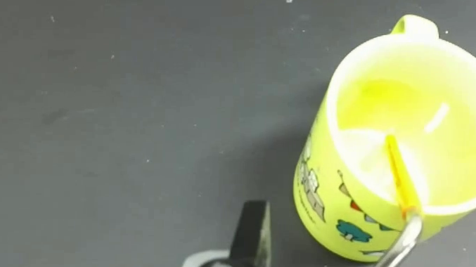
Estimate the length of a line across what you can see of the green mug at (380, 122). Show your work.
Real size ≈ 8.1 cm
Edge pixels: (340, 63), (449, 224)
Apparent size = √((449 − 340)² + (224 − 63)²) = 194 px
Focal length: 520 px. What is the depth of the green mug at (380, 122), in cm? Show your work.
Distance from the camera = focal length × real size ÷ apparent size = 520 × 8.1 ÷ 194 = 21.7 cm
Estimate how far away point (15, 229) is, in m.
0.265
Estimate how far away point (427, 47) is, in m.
0.236
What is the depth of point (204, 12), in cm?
33.7
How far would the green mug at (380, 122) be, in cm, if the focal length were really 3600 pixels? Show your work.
Distance from the camera = focal length × real size ÷ apparent size = 3600 × 8.1 ÷ 194 = 150.3 cm
